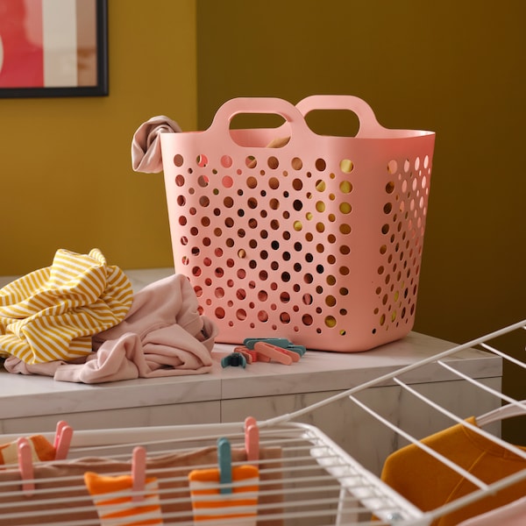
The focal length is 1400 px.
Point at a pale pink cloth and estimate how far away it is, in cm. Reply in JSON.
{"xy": [143, 339], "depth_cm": 233.2}
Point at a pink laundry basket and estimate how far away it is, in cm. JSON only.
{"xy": [300, 224], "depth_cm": 245.4}
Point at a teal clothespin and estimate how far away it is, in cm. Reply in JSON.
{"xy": [224, 465], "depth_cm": 167.0}
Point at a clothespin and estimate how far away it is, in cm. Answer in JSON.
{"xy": [25, 466], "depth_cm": 167.5}
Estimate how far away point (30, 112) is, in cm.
320.3
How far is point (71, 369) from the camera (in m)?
2.250
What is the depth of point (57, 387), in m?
2.192
